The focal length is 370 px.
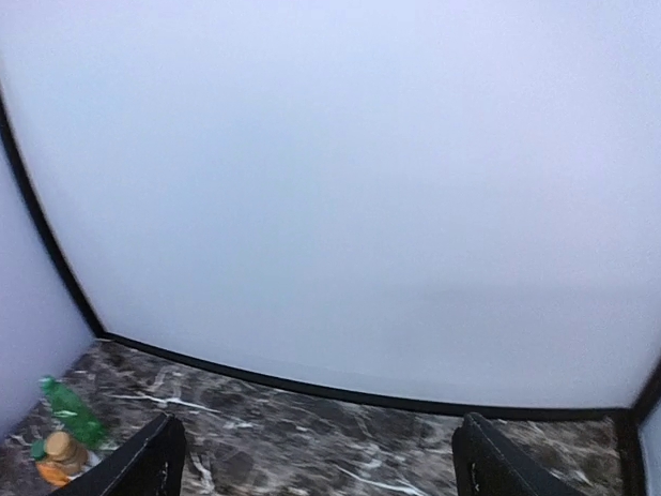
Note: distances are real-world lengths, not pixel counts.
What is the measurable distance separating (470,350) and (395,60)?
37.8 centimetres

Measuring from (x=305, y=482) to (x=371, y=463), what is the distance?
0.321ft

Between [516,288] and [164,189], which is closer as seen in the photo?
[516,288]

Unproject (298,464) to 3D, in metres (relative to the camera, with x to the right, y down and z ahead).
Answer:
(-0.044, 0.315, 0.471)

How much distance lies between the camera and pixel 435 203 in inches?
15.16

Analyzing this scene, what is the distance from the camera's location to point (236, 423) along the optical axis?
21.61 inches

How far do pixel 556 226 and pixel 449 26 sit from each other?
0.235 meters

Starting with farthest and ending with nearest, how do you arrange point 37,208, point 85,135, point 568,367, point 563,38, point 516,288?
point 37,208 → point 85,135 → point 568,367 → point 516,288 → point 563,38

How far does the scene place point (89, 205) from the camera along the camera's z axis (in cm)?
59.6

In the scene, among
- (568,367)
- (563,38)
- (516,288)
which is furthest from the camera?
(568,367)

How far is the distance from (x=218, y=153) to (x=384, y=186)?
21.4 cm

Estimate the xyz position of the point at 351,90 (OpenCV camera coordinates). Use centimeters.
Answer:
(2.2, -16.1, 35.3)

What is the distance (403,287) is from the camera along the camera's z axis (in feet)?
1.489

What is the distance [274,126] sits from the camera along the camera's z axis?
0.402 meters

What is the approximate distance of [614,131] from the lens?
0.908 ft

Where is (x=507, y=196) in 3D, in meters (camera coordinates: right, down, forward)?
(0.186, -0.054, 0.353)

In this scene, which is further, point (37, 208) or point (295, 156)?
point (37, 208)

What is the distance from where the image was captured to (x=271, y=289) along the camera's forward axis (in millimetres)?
534

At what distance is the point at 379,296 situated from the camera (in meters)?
0.473

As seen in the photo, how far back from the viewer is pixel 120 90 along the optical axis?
1.447 feet

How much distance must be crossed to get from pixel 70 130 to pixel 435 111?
60.0 cm

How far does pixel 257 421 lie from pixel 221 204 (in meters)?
0.351

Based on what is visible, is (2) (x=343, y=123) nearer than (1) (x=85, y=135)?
Yes
